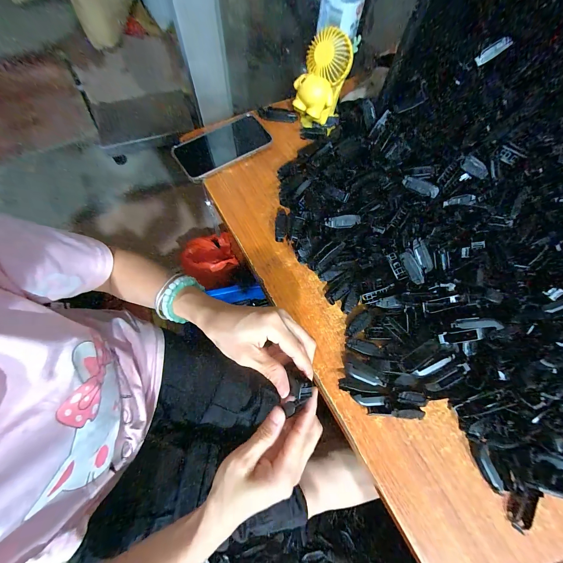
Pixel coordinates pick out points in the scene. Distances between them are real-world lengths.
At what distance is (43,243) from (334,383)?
0.36 metres

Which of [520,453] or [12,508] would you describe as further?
[520,453]

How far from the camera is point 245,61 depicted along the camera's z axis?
2.223ft

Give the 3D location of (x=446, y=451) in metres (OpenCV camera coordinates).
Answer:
(0.204, 0.211, 0.314)

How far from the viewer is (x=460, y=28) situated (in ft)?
1.21

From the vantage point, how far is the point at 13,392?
0.667 feet

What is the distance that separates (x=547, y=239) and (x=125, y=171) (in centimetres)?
144.4

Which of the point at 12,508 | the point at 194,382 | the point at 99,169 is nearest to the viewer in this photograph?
the point at 12,508

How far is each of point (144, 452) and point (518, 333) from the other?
535 mm

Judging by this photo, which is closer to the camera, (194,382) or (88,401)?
(88,401)

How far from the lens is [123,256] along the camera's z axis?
0.34 m

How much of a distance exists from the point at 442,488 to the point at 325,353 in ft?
0.66

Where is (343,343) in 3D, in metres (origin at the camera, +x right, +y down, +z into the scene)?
(0.087, 0.086, 0.352)

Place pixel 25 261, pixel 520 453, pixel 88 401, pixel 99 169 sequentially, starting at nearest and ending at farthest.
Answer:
1. pixel 25 261
2. pixel 88 401
3. pixel 520 453
4. pixel 99 169

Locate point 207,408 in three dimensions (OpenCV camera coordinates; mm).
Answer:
(-132, 227, 452)

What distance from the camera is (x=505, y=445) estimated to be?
29.6 centimetres

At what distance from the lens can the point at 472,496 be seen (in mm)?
299

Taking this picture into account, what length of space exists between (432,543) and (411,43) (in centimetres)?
64.8

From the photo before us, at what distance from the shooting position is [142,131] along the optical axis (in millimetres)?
1315

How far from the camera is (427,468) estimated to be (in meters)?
0.31

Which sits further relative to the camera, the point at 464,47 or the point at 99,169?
the point at 99,169

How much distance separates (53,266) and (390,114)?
0.50 meters

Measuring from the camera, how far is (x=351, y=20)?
410 millimetres
